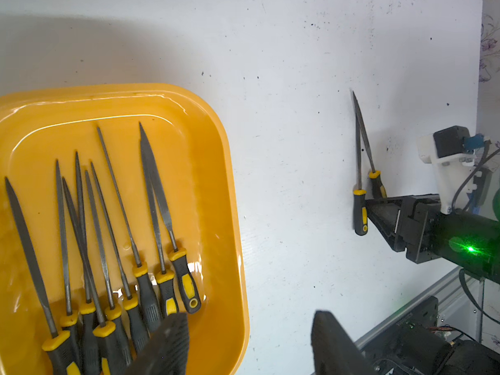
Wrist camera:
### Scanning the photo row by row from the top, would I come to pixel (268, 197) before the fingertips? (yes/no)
yes

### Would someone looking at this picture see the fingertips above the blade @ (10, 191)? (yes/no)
no

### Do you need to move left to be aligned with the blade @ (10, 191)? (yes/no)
yes

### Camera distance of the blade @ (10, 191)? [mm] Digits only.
201

